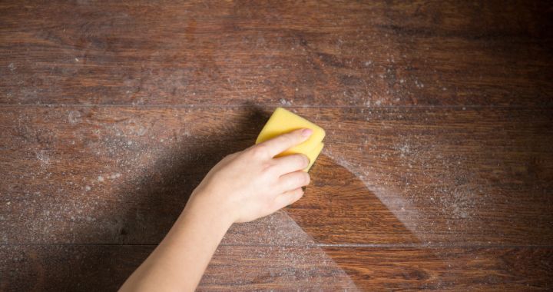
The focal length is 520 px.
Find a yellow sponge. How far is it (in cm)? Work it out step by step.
Position in the image: (291, 124)
Edges: (268, 121), (322, 149)
Span in the image = √((322 − 268)² + (149 − 121)²) = 61 px
Actual span ≈ 7.2 cm
Distance from the camera = focal length × actual span / span in the image = 520 × 7.2 / 61 = 61.4 cm
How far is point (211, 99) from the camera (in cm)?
69.1
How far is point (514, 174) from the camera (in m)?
0.66
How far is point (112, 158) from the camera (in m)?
0.67
